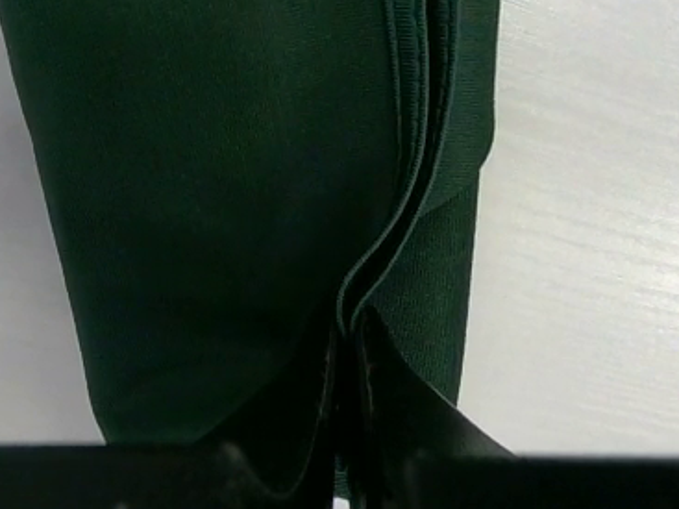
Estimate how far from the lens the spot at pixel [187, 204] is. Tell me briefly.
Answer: Looks like 13.2 cm.
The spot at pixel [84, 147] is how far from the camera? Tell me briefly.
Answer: I'd say 12.7 cm.
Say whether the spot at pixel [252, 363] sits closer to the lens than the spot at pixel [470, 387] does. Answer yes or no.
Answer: yes
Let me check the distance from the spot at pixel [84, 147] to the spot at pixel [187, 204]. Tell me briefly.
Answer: Close to 2.0 cm.
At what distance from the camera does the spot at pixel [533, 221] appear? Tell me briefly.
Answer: 15.8 cm, roughly.
